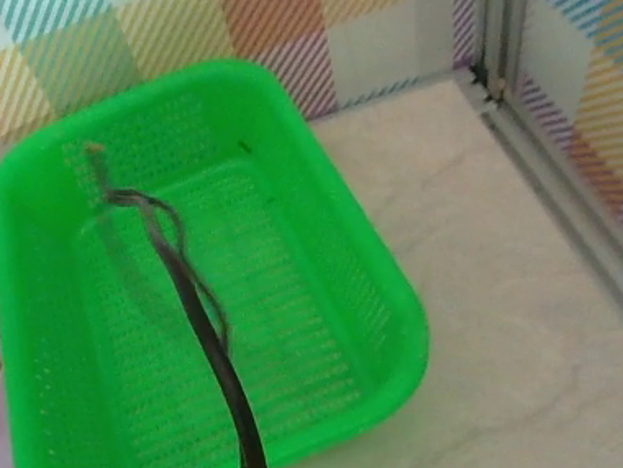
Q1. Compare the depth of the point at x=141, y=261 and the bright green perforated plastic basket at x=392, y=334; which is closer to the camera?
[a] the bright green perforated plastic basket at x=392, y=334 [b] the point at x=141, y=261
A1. a

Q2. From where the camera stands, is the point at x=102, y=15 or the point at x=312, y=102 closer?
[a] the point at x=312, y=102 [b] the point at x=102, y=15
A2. b

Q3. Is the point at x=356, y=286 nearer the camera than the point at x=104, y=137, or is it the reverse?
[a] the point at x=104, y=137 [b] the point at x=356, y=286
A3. b

